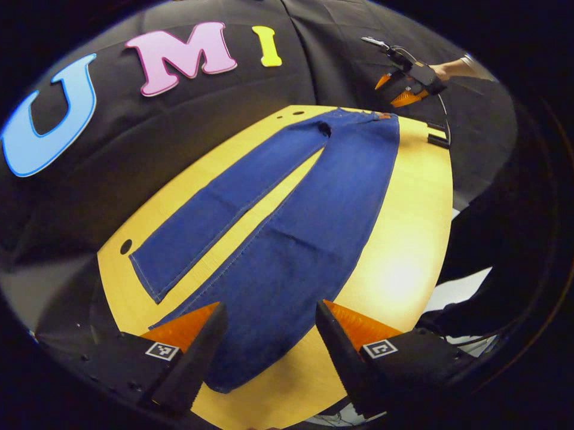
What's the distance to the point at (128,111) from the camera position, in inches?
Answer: 11 inches
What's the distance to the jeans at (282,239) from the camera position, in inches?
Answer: 12 inches
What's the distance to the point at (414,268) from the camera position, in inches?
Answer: 9 inches
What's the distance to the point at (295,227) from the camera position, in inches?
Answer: 13 inches
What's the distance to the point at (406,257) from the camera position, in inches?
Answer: 10 inches
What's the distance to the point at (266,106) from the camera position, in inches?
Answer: 27 inches
